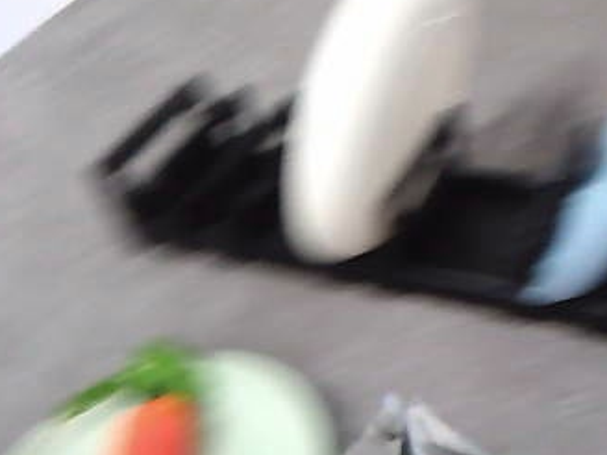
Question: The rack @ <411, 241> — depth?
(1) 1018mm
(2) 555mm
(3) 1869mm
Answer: 2

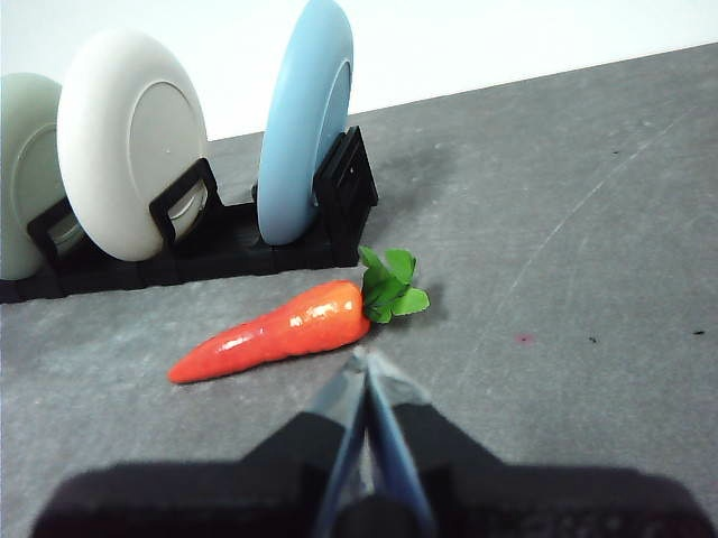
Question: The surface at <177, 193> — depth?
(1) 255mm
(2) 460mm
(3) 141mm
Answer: 2

